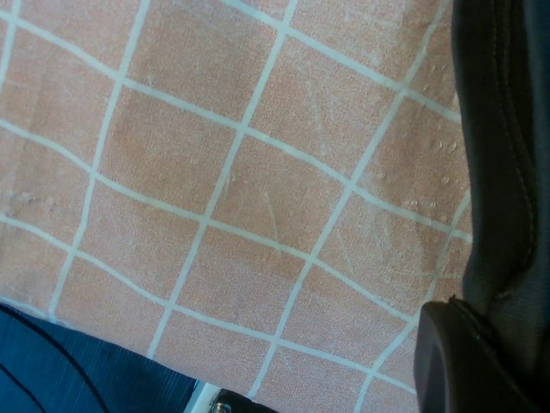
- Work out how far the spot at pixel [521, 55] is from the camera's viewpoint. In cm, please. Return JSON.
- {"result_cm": 17.1}
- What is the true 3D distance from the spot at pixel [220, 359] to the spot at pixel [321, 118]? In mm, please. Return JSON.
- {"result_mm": 118}
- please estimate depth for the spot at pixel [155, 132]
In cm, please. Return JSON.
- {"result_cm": 20.1}
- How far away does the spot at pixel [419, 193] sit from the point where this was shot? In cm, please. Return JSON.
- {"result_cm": 20.5}
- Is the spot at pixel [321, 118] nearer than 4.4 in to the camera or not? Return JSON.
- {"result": false}
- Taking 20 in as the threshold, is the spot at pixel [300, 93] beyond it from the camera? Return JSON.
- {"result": false}
